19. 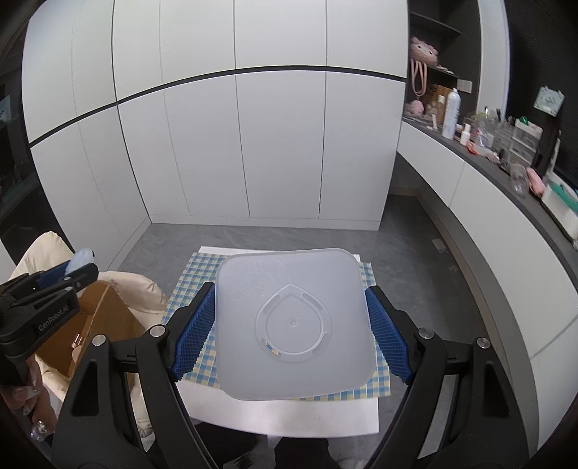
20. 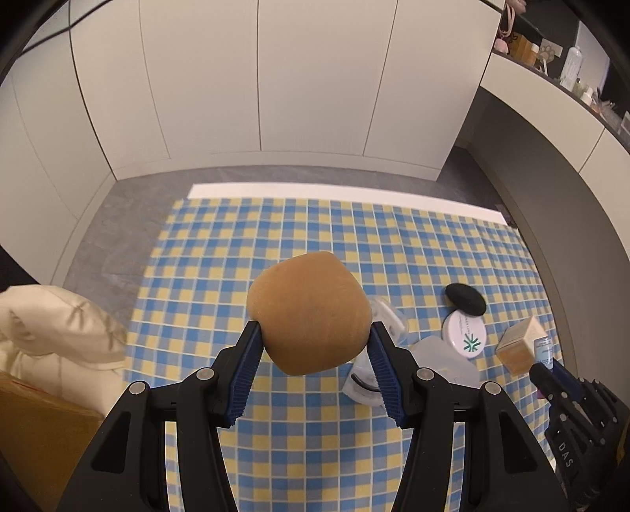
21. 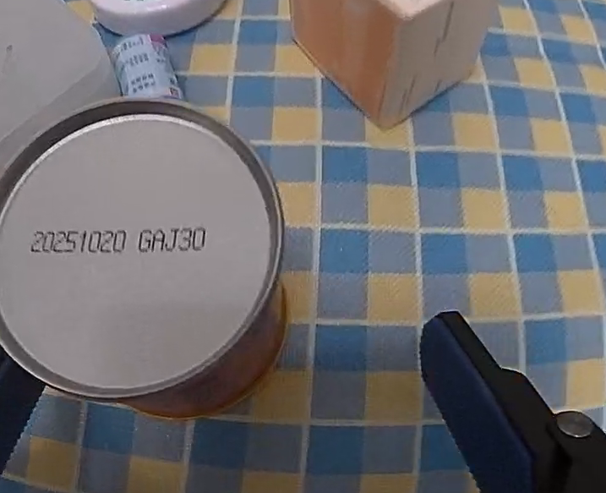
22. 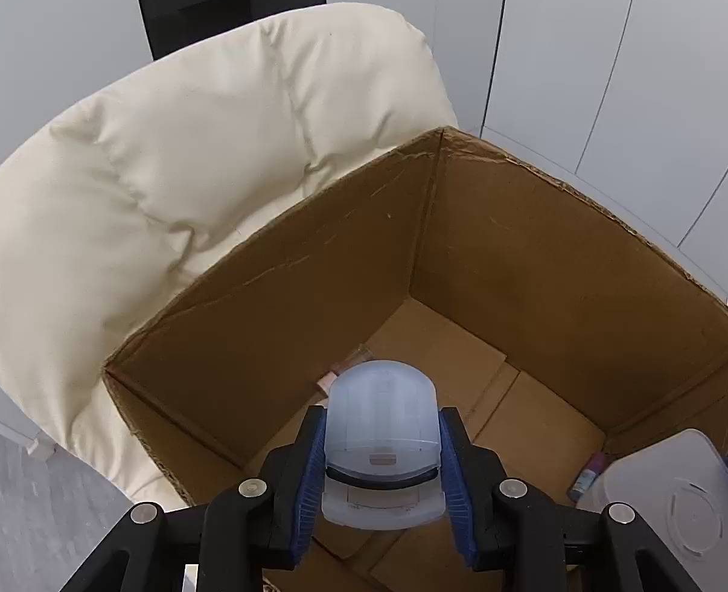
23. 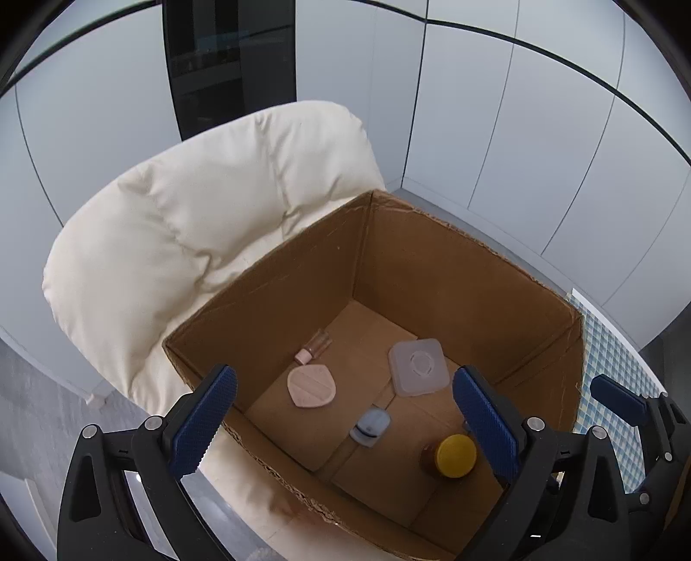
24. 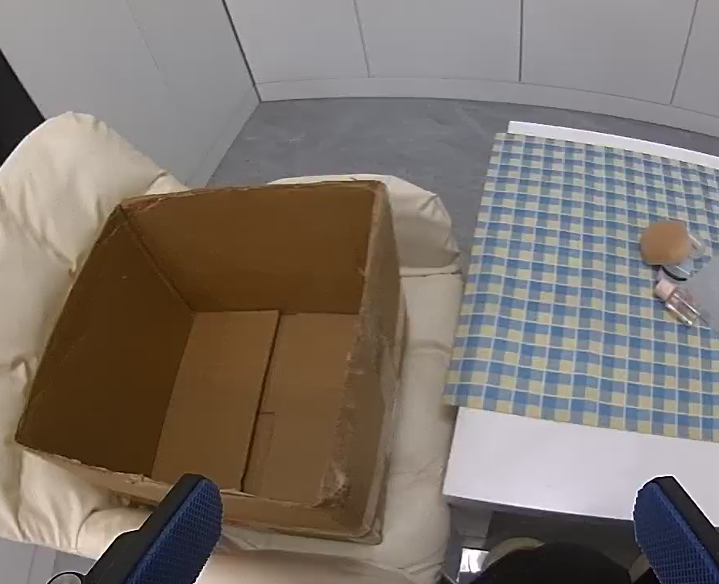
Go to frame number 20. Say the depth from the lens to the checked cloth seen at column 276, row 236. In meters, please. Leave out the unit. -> 0.27
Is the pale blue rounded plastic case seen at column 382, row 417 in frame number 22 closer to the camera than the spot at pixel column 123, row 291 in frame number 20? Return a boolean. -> true
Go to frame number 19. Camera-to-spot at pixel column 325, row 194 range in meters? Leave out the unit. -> 1.38
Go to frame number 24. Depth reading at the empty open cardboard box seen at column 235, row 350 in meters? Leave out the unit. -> 0.60
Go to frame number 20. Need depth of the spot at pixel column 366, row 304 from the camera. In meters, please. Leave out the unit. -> 0.11
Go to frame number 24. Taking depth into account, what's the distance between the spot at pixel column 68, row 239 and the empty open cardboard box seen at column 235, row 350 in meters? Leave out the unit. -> 0.26
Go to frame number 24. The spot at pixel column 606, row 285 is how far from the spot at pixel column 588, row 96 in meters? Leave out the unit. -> 1.05
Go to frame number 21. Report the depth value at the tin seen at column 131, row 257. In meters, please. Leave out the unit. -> 0.09
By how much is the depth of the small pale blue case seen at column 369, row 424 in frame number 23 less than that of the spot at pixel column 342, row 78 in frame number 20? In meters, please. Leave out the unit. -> 0.39
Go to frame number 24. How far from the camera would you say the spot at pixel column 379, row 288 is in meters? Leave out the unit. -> 0.40
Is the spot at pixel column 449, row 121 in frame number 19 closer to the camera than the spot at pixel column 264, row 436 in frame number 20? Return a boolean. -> false
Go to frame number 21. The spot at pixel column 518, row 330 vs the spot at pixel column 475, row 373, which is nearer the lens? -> spot at pixel column 475, row 373
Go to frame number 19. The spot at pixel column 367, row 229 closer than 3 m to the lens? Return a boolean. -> true
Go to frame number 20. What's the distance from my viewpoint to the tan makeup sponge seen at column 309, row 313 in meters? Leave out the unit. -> 0.10
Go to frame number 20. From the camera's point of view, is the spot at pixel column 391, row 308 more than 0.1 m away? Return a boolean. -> true
